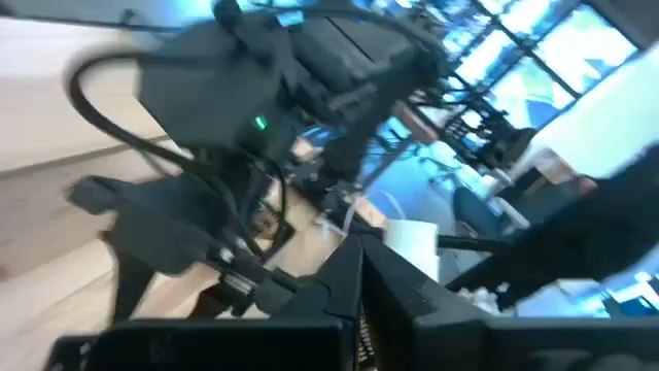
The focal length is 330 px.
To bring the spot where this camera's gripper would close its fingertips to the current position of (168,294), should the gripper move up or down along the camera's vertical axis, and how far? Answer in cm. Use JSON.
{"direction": "down", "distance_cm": 11.5}

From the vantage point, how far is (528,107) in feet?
12.710

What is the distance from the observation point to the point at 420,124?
1924 millimetres

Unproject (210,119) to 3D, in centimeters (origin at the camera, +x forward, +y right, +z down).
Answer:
(16.4, -6.0, -3.4)

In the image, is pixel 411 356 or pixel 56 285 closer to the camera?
pixel 411 356

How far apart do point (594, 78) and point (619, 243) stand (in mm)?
4184

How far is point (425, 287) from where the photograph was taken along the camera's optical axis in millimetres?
70

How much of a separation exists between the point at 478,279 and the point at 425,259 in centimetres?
17.4

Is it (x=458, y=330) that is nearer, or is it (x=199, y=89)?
(x=458, y=330)

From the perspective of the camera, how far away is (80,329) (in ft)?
1.124

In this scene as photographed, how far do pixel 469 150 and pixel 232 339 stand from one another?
3297mm

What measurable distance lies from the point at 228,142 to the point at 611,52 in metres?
4.814

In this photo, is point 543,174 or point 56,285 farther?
point 543,174

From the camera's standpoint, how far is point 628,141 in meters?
3.589

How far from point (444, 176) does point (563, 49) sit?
1999 mm

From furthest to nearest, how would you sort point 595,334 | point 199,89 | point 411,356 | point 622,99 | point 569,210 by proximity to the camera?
point 622,99 > point 569,210 > point 199,89 > point 411,356 > point 595,334

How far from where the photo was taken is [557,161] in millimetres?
3928

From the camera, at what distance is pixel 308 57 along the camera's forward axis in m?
0.235

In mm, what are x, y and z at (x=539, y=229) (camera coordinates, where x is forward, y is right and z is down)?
(582, 365, 72)

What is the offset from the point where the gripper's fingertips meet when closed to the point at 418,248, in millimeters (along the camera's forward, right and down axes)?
(455, 137, 83)

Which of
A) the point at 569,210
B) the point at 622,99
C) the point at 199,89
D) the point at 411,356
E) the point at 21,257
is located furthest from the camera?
the point at 622,99

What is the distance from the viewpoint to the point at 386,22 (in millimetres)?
316

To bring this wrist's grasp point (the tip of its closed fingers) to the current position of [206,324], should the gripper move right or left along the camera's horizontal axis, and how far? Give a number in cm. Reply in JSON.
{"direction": "left", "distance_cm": 2.3}

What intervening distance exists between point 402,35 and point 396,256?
0.306 metres

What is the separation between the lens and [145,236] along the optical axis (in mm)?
186

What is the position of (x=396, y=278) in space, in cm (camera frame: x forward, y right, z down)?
(7.4, 1.5, 2.0)

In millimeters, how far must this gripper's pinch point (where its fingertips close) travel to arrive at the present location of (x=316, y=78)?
162
